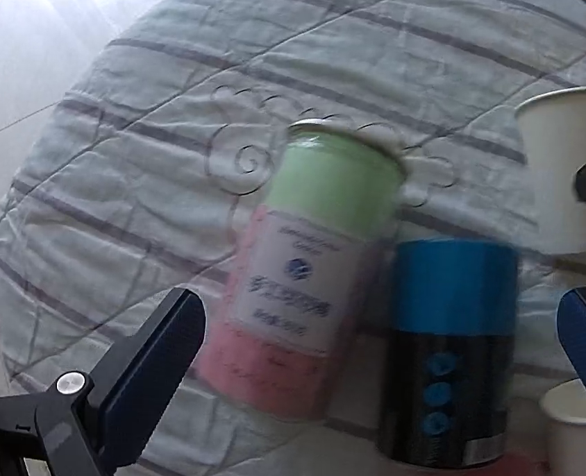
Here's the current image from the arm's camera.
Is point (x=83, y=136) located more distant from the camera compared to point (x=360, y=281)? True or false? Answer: True
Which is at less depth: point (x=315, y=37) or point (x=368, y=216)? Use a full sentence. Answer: Of point (x=315, y=37) and point (x=368, y=216), the camera is closer to point (x=368, y=216).
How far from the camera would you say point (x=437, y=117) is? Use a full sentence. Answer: Seen from the camera, point (x=437, y=117) lies at a depth of 9.8 inches.
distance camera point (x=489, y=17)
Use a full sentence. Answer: From the lens, point (x=489, y=17) is about 10.0 inches away.
